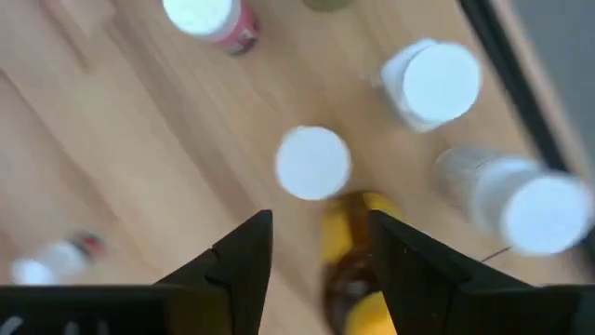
Vertical direction of the white caps from the amber bottle in the frame: up
Looking at the amber bottle, you'd find the gripper off to the left in this shot.
